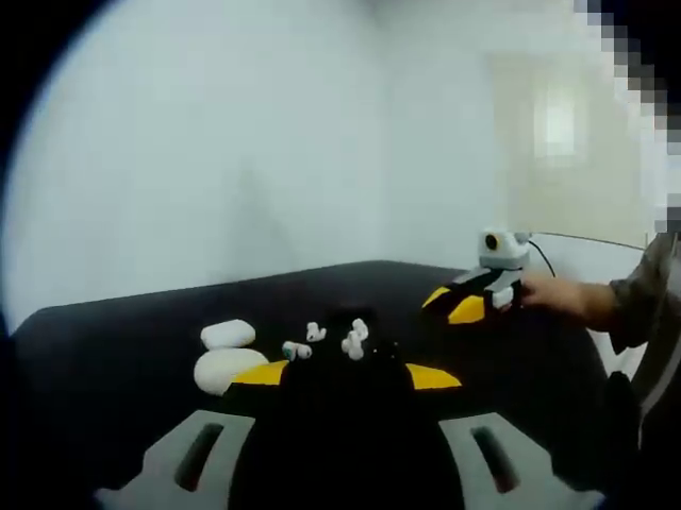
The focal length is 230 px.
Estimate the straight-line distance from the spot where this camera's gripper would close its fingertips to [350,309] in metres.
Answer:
0.20

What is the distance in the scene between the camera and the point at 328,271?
2.123ft

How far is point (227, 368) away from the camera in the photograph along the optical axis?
13.4 centimetres

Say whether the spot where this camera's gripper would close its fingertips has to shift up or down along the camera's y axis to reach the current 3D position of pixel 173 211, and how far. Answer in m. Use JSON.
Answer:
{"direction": "up", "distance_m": 0.160}

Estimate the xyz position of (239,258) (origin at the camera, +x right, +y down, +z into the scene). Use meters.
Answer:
(-0.269, -0.007, 0.517)

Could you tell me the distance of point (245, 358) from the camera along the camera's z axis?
14.8 centimetres

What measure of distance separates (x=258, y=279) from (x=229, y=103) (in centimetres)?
46.8

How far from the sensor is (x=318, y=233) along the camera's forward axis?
679 millimetres

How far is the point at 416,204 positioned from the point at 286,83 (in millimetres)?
602

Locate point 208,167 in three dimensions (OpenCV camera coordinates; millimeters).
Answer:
(-326, -219, 419)

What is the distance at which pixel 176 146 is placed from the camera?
1.139ft

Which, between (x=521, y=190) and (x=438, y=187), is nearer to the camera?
(x=521, y=190)

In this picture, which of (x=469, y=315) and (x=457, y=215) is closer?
(x=469, y=315)

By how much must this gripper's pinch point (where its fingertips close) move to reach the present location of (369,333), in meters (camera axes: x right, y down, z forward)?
(0.028, 0.034, 0.130)

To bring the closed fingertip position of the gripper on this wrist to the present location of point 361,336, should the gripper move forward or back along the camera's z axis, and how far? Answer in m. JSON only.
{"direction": "forward", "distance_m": 0.121}

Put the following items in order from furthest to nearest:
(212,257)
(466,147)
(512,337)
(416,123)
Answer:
(416,123) → (466,147) → (212,257) → (512,337)

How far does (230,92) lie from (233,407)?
64.6 cm

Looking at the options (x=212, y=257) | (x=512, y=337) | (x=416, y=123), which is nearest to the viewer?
(x=512, y=337)

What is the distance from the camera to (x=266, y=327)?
262mm

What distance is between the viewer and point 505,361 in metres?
0.17

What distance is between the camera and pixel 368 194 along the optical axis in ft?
2.64

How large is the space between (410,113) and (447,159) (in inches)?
9.78

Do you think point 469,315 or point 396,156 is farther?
point 396,156

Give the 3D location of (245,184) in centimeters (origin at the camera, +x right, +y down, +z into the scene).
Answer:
(-25.4, -19.1, 49.5)

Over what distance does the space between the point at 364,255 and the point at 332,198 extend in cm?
25.7

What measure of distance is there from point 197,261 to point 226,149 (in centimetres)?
27.8

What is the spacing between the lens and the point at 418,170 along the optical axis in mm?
743
